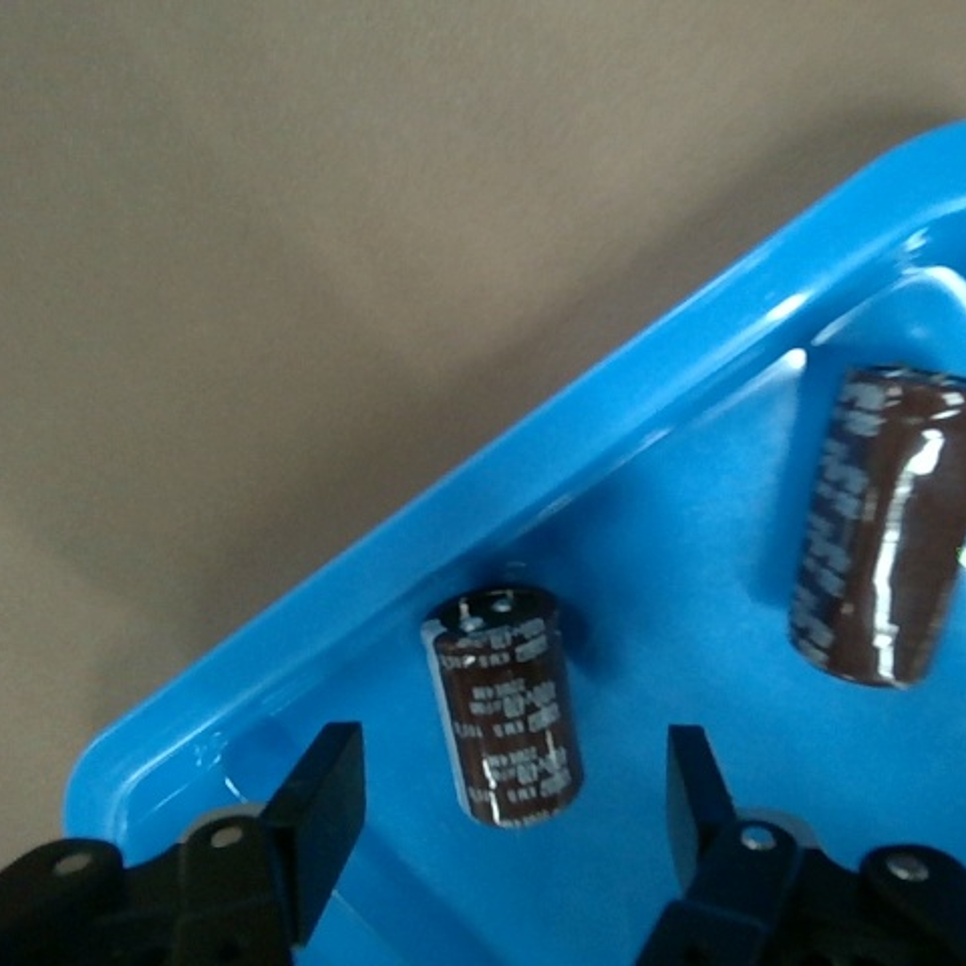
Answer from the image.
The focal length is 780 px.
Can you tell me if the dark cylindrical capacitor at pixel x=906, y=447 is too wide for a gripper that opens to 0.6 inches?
yes
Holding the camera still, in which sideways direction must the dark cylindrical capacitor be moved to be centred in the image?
left
